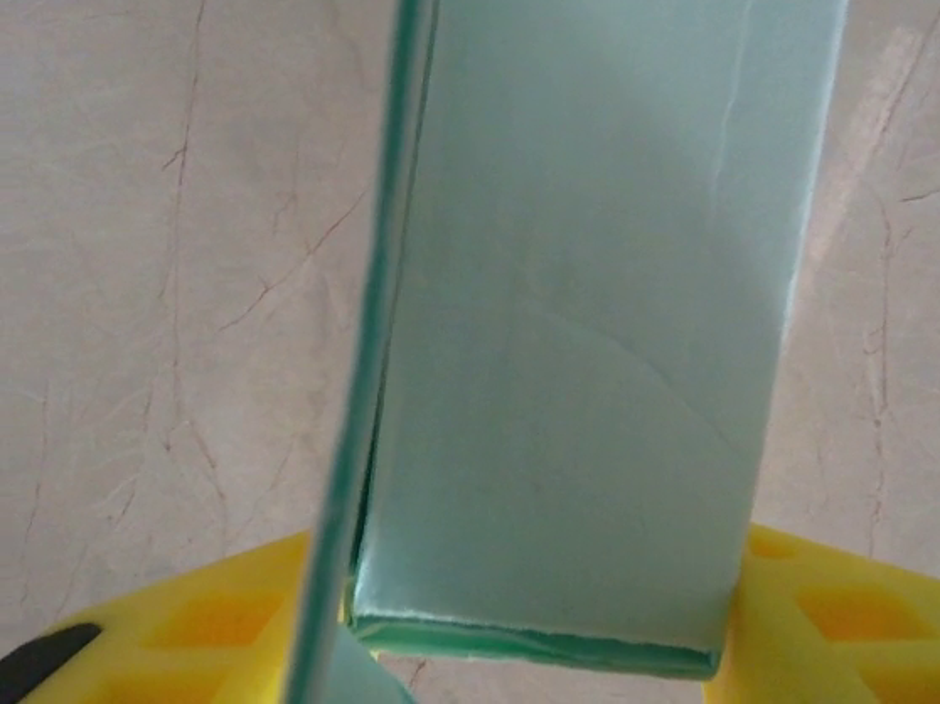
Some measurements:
Question: How do I reposition the tool tip sideways and up or down so it's aimed at the paper box at (x=590, y=319)? (Unit: cm)
Answer: right by 0.6 cm, then up by 3.9 cm

